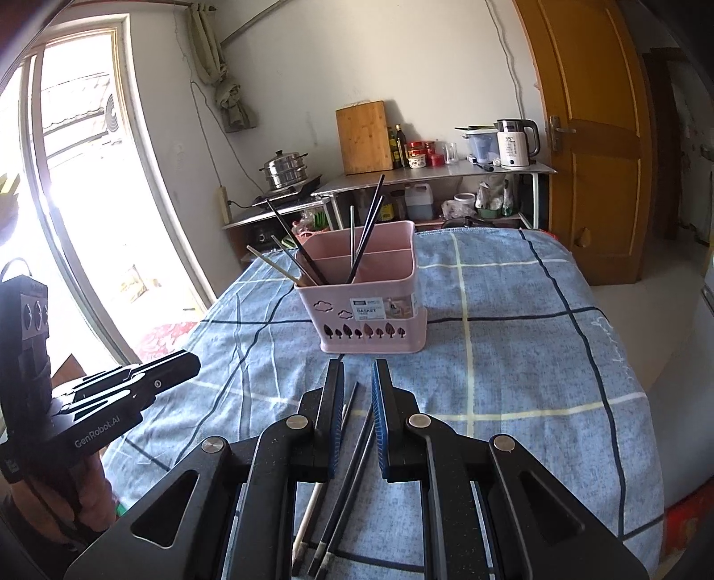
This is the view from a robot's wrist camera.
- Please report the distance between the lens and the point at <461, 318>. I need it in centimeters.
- Depth: 37.0 cm.
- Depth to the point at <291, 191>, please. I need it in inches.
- Somewhere near 53.2 in.
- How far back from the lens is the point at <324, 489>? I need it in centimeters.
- That's 22.1 cm.
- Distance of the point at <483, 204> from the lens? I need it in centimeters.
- That's 138.5 cm.
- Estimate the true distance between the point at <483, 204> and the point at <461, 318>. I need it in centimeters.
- Close to 130.1 cm.
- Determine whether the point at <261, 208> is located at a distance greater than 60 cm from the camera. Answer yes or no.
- yes
